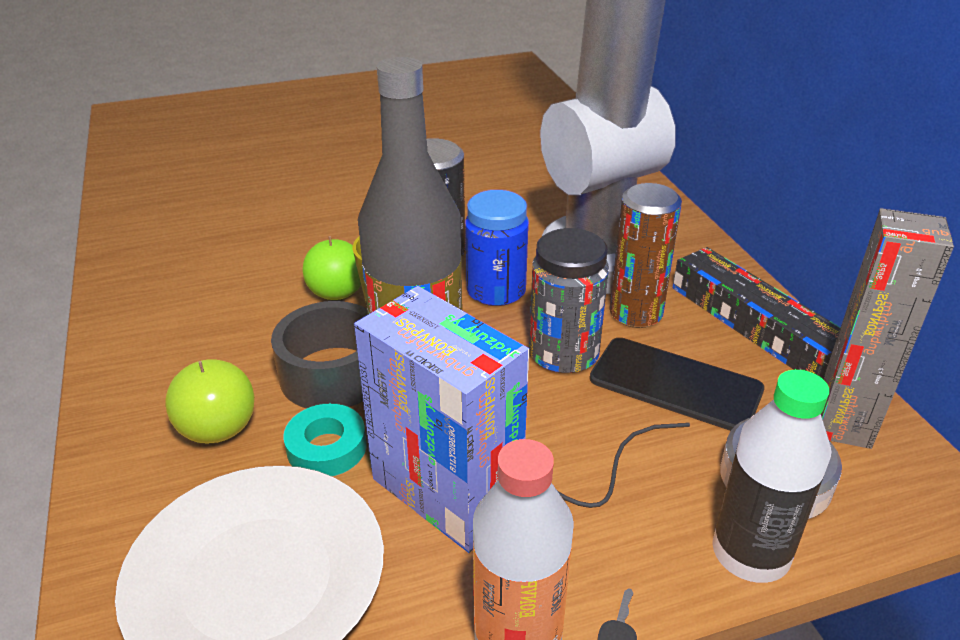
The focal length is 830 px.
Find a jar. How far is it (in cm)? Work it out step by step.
Pixel: (496, 247)
Endpoints: (497, 190), (497, 305)
Apparent span = 305 − 190 = 115 px
Physical span ≈ 11.3 cm
Depth = focal length × physical span / apparent span = 830 × 11.3 / 115 = 81.6 cm
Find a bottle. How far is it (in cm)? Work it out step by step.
Pixel: (521, 549)
Endpoints: (473, 539), (571, 539)
Apparent span = 571 − 473 = 98 px
Physical span ≈ 5.5 cm
Depth = focal length × physical span / apparent span = 830 × 5.5 / 98 = 46.6 cm
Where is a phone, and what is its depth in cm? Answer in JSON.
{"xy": [677, 383], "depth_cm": 73.6}
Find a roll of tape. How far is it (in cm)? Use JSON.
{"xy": [323, 424], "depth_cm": 69.2}
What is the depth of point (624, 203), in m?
0.75
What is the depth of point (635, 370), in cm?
75.0
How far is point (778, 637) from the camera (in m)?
1.27
